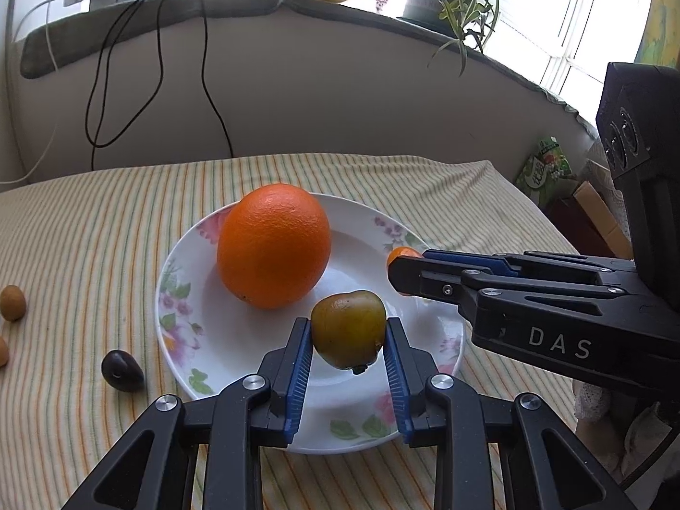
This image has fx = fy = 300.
Q1. gripper aperture needed for the greenish-brown fruit at pixel (347,322)? Tell me briefly.
A1. About 1.1 in.

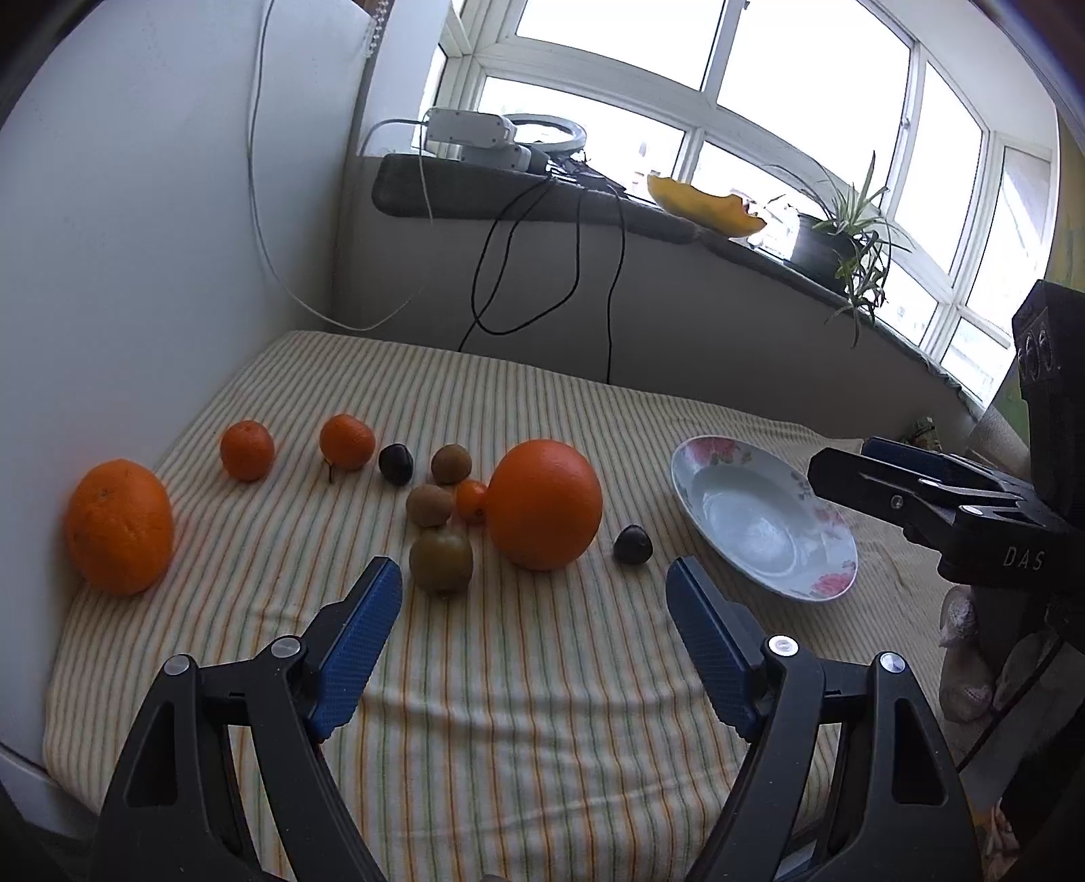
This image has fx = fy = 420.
Q2. gripper aperture needed for the big orange at pixel (544,497)? Tell me briefly.
A2. About 2.4 in.

